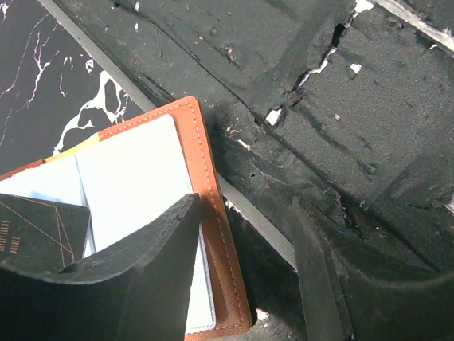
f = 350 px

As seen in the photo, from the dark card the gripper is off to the right.
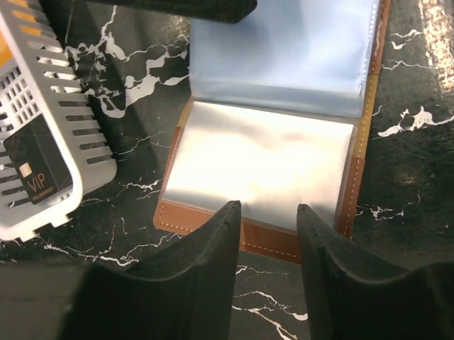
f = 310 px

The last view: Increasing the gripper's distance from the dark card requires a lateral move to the right.
